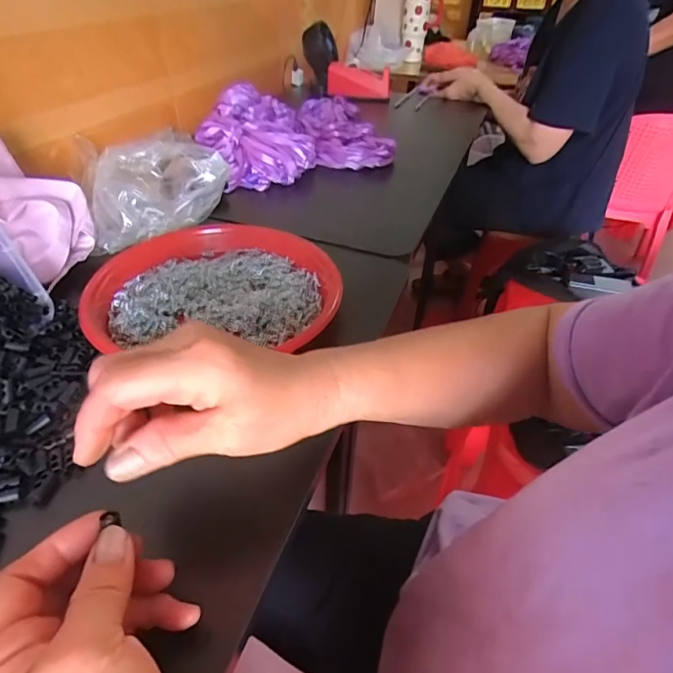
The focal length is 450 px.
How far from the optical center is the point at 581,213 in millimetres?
1230

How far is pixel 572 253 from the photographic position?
1.006 meters

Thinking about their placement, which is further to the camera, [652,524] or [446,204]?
[446,204]

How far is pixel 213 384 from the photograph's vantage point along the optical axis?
0.212 m

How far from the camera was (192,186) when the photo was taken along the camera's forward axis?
0.541 meters

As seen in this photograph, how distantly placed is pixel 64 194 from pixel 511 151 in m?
0.992

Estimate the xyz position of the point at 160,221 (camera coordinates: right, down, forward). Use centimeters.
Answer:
(-19.9, -13.1, 51.2)

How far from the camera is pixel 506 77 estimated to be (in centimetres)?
152.1

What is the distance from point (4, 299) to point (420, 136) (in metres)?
1.002

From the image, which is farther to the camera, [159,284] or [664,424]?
[159,284]

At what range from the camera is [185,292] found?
44.6cm

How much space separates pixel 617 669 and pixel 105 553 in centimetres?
22.1

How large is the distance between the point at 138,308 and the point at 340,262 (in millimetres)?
252

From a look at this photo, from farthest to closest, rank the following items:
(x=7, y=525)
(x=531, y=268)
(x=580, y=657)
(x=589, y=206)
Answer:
(x=589, y=206)
(x=531, y=268)
(x=7, y=525)
(x=580, y=657)

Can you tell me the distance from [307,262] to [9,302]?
27.8 cm

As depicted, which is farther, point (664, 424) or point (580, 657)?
point (664, 424)

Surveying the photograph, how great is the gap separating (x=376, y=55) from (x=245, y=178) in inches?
43.74

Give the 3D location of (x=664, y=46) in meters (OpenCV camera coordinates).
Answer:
(1.243, -1.102, 1.709)

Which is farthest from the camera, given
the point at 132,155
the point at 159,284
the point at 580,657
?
the point at 132,155

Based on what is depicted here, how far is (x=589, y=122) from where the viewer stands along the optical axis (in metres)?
1.012

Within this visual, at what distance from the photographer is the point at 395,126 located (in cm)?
110.3

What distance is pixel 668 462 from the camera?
0.631ft

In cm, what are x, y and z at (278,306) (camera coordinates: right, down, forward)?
(-5.5, -2.8, 42.8)
